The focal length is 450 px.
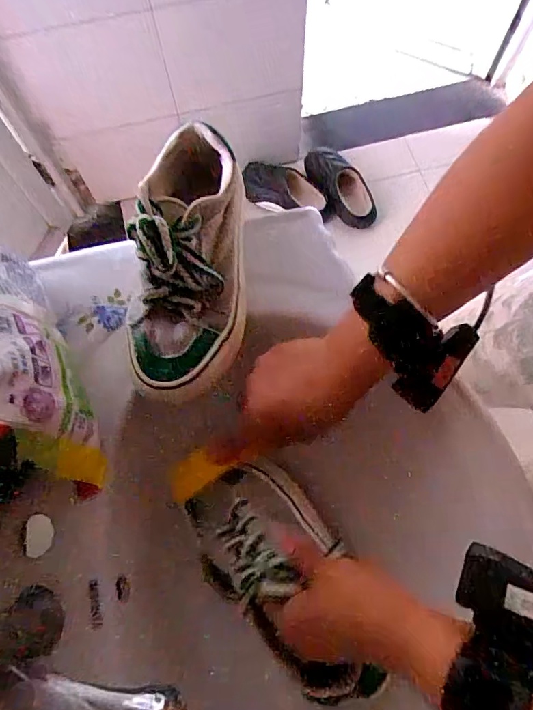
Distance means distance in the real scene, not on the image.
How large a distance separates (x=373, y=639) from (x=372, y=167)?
129.6cm

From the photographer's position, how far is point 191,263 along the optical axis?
349 mm

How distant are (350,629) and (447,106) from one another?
5.281 ft

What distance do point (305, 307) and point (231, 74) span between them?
0.98 metres

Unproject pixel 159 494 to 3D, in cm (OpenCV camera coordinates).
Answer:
(-9.1, 11.8, 37.8)

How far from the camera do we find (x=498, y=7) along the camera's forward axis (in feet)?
3.88

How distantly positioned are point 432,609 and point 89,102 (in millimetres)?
1189

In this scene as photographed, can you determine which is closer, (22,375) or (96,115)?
(22,375)

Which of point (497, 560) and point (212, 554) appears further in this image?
point (212, 554)

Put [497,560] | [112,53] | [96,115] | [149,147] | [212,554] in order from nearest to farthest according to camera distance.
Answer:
[497,560]
[212,554]
[112,53]
[96,115]
[149,147]

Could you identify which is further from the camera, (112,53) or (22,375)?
(112,53)

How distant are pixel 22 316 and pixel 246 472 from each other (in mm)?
219

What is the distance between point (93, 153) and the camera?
1.16 metres

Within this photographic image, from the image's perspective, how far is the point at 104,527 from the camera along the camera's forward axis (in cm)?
35.5

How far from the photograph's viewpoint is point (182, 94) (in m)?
1.12

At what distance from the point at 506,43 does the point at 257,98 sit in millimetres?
722

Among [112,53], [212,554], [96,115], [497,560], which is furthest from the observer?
[96,115]

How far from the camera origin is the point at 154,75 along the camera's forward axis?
1050 mm

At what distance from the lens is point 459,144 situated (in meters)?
1.31

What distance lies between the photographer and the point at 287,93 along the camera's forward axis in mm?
1263

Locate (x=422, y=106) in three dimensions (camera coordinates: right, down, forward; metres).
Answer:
(0.507, -0.809, 1.449)

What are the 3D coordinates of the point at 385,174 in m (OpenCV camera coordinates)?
(0.357, -0.541, 1.334)

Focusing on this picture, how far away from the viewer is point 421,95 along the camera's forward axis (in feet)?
4.70
